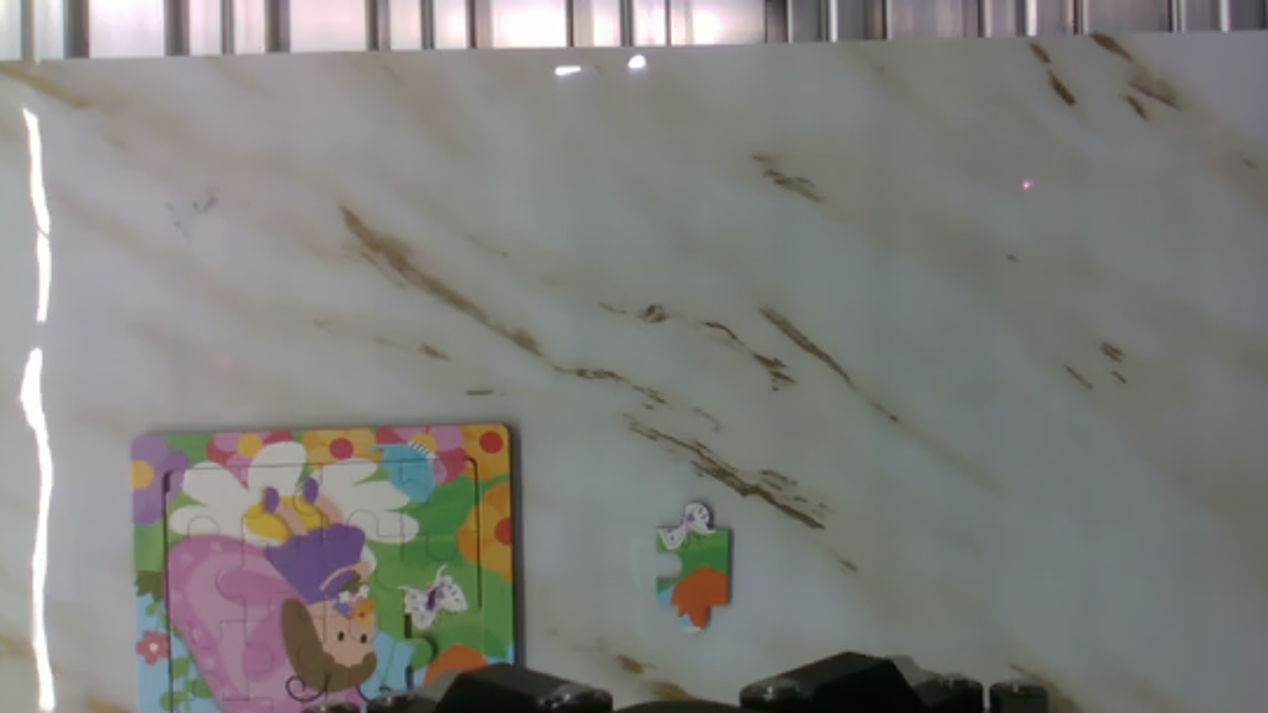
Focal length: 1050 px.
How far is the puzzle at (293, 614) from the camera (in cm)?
40.9
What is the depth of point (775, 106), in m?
0.42
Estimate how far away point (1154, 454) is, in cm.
42.7
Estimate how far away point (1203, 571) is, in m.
0.43
